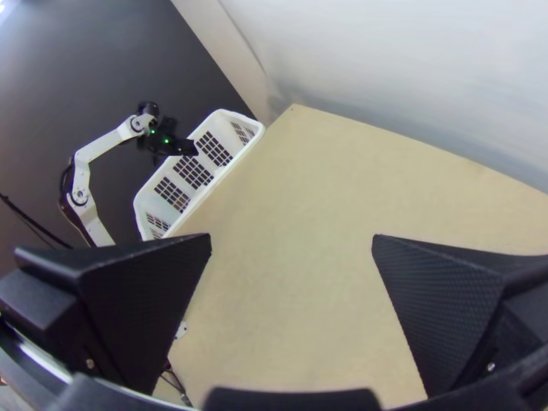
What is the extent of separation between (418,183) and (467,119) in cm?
22.7

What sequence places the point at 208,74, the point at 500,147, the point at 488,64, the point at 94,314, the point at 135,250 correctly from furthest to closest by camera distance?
the point at 208,74
the point at 500,147
the point at 488,64
the point at 135,250
the point at 94,314

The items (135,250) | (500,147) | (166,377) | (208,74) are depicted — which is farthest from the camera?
(208,74)

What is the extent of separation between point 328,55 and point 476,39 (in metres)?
0.460

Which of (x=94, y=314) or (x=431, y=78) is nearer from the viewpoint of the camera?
(x=94, y=314)

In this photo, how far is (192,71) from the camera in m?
1.400

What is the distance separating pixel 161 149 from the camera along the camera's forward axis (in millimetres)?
675

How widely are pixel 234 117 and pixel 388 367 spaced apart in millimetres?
922

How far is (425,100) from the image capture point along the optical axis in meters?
0.529

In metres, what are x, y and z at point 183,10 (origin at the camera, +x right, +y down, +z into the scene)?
(-0.549, -1.080, 1.112)

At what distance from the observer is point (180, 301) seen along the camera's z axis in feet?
0.274

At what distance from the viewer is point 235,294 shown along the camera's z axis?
535 millimetres

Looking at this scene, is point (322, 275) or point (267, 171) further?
point (267, 171)

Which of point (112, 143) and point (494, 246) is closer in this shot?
point (494, 246)

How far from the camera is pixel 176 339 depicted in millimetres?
541

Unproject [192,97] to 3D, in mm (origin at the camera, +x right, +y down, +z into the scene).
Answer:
(-523, -661, 1477)

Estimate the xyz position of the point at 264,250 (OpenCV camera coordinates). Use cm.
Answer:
(-2.1, 9.8, 55.8)

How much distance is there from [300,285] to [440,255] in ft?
1.426

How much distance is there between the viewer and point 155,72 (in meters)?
1.268

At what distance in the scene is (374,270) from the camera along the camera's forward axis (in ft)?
1.361

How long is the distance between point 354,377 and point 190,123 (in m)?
1.591

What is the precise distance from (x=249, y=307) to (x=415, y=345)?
0.468 metres

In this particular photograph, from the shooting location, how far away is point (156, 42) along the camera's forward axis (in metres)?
1.182
